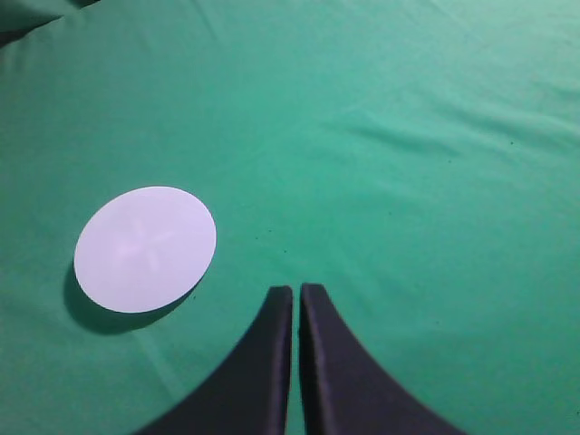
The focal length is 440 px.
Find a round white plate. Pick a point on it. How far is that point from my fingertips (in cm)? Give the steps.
Where the fingertips would meet: pixel (298, 319), depth ≈ 12.0 cm
Round white plate: pixel (146, 248), depth ≈ 38.0 cm
Ahead = object depth − fingertip depth = 38.0 − 12.0 = 26.0 cm
Right of the fingertips ≈ -12.4 cm
Down from the fingertips ≈ 0.8 cm
Straight-line distance = √(ahead² + right² + down²) = √(26.0² + (-12.4)² + 0.8²) = 28.8 cm
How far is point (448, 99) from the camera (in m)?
0.41
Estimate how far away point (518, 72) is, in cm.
41.1
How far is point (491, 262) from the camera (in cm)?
32.5
